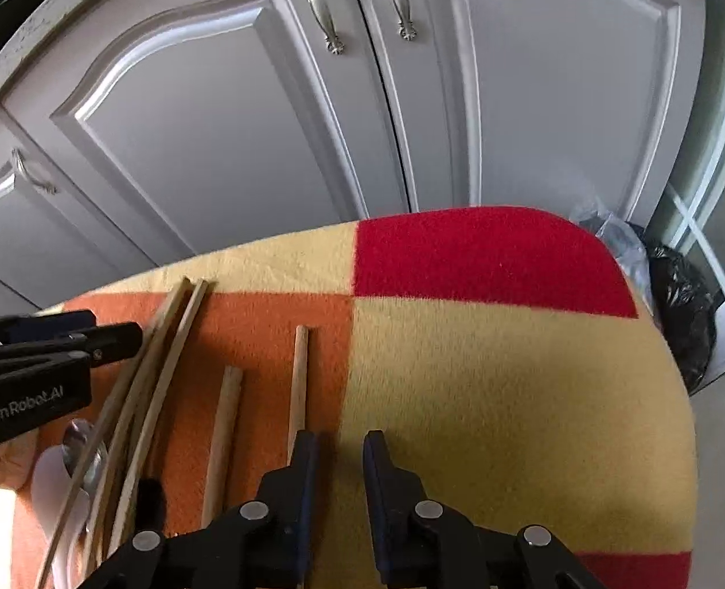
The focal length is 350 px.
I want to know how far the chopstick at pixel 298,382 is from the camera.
~137 millimetres
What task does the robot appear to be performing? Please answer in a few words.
Possibly picking up or sorting thin sticks
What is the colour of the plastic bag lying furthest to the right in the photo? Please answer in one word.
Black
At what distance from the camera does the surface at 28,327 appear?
~117 millimetres
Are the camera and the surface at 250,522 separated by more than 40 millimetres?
yes
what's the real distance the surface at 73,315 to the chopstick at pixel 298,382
~138 millimetres
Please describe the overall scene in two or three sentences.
A dark gripper extends over a surface covered with a fabric of red, orange and yellow blocks, on which several thin wooden sticks and some spoon-like utensils are visible at the left. Part of another dark robotic device enters from the left edge. Behind the surface are pale grey cabinets with metal handles, and plastic bags lie at the right.
